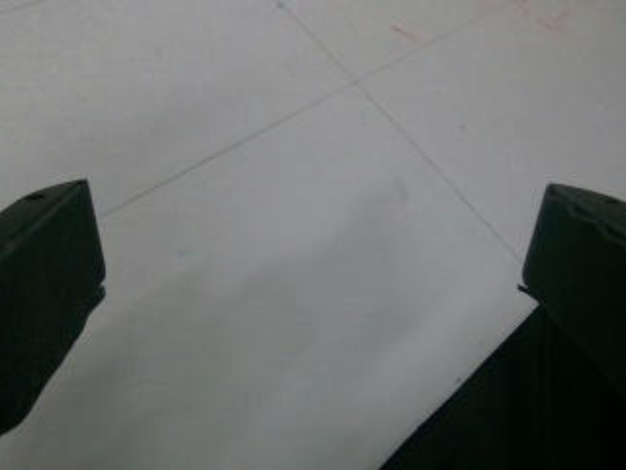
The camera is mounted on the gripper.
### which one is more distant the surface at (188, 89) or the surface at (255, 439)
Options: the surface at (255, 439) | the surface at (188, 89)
the surface at (188, 89)

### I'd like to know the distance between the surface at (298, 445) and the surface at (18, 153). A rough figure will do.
5 inches

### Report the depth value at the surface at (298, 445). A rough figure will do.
5 inches

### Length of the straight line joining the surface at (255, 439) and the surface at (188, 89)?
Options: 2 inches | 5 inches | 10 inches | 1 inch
5 inches

